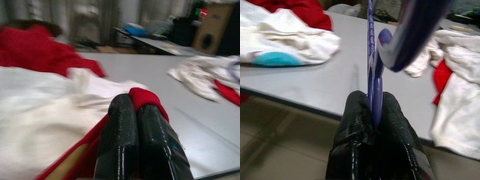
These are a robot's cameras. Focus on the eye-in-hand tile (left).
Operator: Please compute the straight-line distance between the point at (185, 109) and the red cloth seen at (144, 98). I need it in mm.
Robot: ~316mm
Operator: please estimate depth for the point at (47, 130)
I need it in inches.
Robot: ~7.8in
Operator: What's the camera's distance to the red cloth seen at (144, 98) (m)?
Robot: ~0.082m
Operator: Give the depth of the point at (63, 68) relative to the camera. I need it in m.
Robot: ~0.358m
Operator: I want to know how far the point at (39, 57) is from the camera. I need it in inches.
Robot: ~12.8in
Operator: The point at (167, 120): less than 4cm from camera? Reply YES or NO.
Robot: NO
